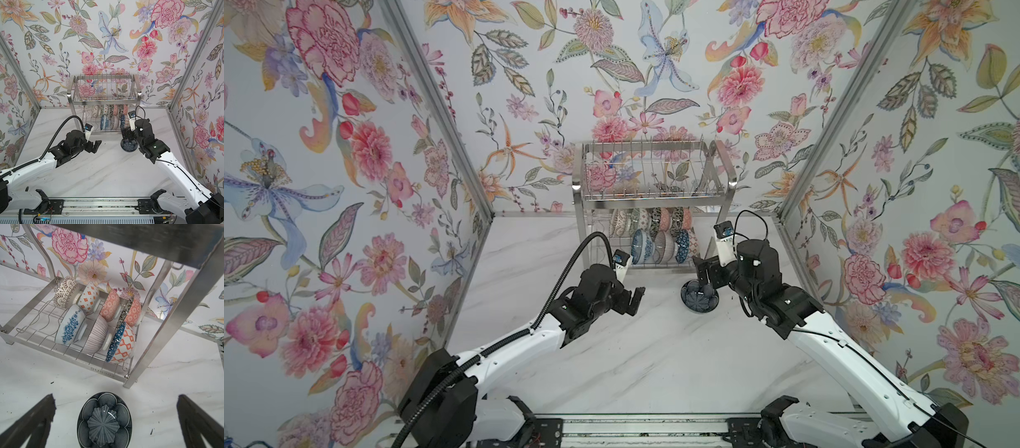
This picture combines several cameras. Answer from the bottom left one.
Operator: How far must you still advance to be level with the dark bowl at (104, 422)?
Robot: 11 cm forward.
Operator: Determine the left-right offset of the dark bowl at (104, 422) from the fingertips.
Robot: 2 cm to the left.
